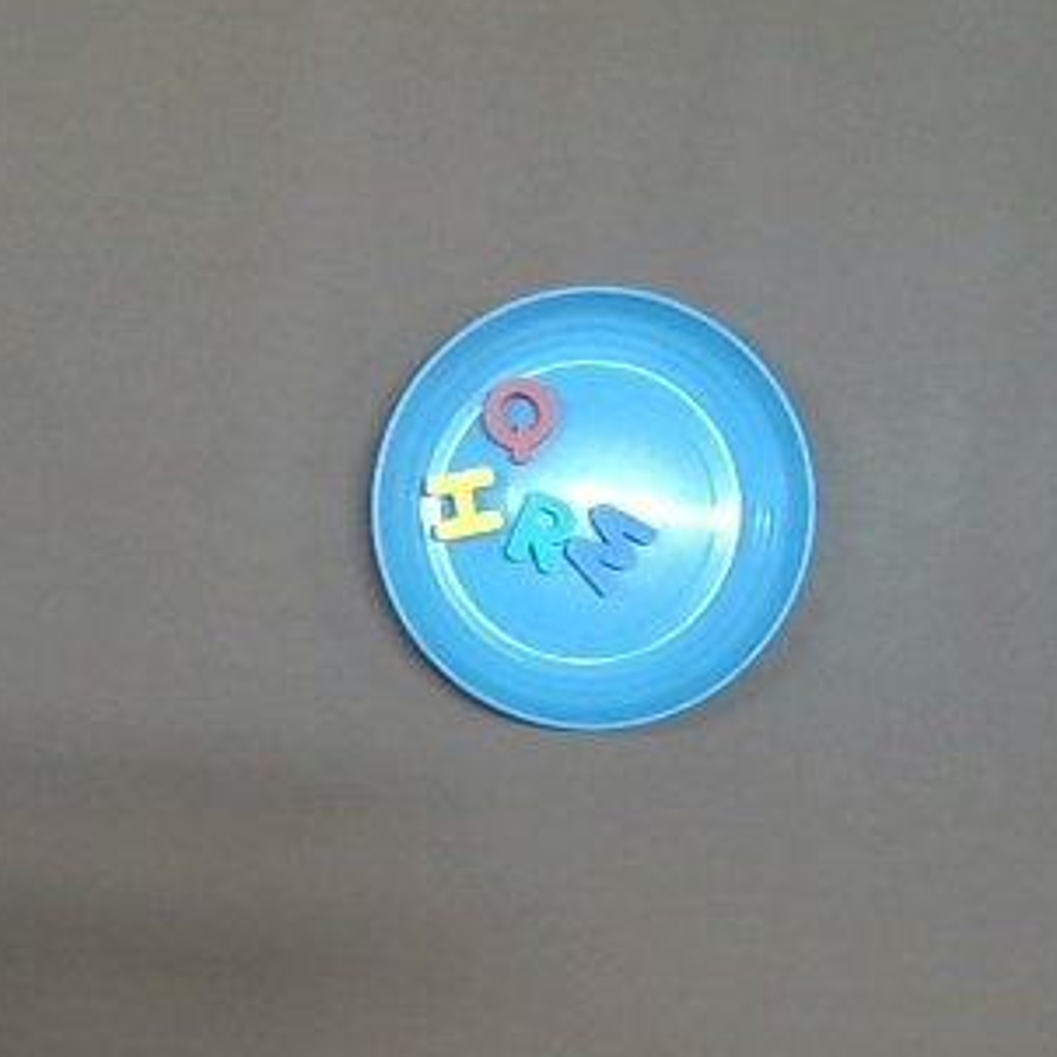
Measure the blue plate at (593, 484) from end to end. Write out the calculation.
Real size ~ 19.7 cm
Opposite edges: (372, 507), (813, 507)
Apparent size = 813 - 372 = 441 px
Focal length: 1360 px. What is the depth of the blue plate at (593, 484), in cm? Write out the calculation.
Depth = focal length * real size / apparent size = 1360 * 19.7 / 441 = 60.8 cm
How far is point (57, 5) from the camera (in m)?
0.617
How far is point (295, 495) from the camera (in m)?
0.631
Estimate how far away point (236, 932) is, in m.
0.646
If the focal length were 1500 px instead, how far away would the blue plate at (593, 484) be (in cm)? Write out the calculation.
Depth = focal length * real size / apparent size = 1500 * 19.7 / 441 = 67.0 cm
